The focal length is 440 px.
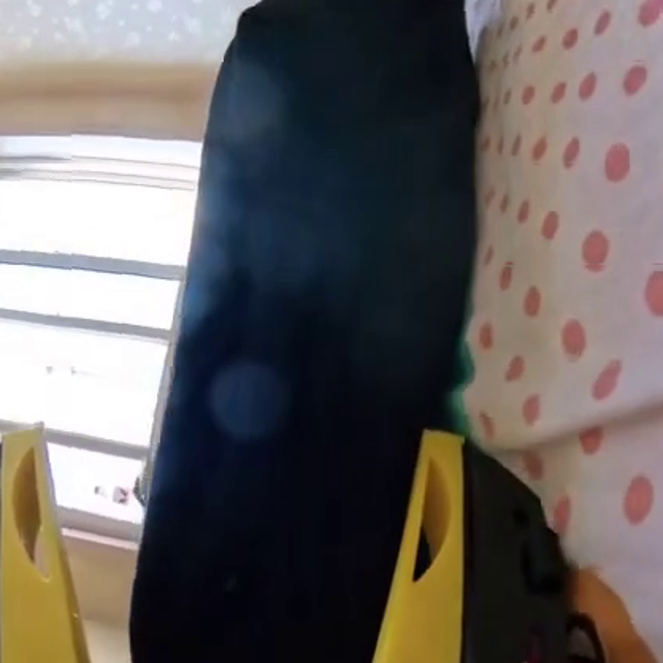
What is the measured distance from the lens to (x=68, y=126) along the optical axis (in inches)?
63.55

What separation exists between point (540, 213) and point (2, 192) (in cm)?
236.0

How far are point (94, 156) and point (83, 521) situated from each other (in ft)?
5.089

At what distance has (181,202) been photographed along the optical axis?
6.089 feet

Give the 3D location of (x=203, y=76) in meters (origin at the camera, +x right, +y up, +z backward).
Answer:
(-0.457, 1.062, -1.658)

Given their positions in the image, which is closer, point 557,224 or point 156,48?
point 557,224

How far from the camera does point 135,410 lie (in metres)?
1.577

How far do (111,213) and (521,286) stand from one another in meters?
2.003

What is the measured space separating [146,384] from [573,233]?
1718 mm

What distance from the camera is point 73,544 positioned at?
4.016 feet

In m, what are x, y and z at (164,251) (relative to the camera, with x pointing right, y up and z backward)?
(-0.679, 0.354, -1.774)

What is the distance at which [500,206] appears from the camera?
0.127 meters

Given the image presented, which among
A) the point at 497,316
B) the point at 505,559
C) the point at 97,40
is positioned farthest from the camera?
the point at 97,40

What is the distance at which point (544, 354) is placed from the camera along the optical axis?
0.298 feet

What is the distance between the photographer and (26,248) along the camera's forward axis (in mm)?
1654

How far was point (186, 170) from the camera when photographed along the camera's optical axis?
1812 mm

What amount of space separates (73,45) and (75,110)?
29.8 cm

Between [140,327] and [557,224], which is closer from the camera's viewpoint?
[557,224]

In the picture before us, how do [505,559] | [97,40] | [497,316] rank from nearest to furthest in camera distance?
[505,559]
[497,316]
[97,40]

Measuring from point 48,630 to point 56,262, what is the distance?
6.425 feet

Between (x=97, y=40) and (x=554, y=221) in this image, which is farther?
(x=97, y=40)

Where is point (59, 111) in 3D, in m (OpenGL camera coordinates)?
(-1.108, 1.036, -1.628)

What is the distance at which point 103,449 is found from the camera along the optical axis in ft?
4.895
